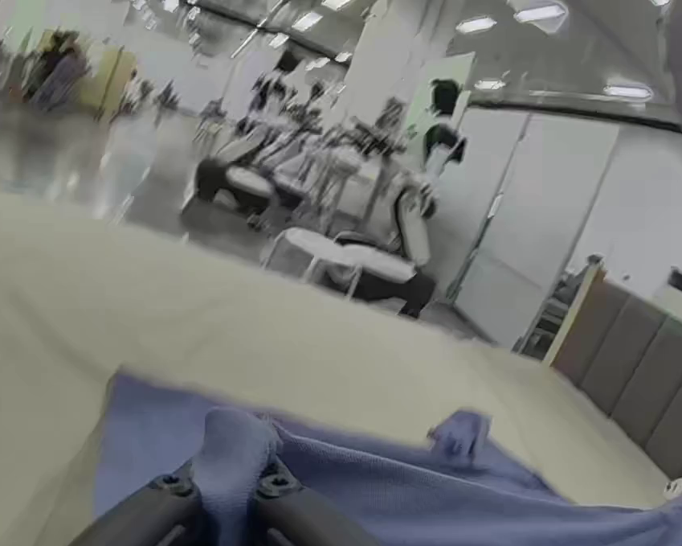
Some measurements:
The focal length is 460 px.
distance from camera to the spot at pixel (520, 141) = 3.61m.
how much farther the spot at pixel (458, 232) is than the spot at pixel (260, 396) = 3.54m.
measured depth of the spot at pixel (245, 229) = 3.61m.
